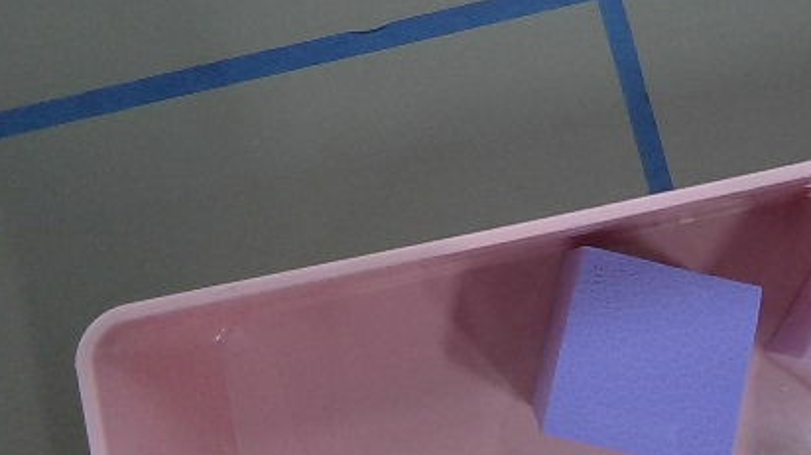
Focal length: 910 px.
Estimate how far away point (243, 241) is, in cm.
35.0
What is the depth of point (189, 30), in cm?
35.7
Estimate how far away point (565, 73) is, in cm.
36.8
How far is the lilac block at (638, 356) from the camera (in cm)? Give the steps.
Actual size ≈ 6.4 cm
Opposite edges: (552, 337), (744, 381)
Apparent size = √((744 − 552)² + (381 − 337)²) = 197 px
Depth = focal length × actual size ÷ apparent size = 910 × 6.4 ÷ 197 = 29.6 cm
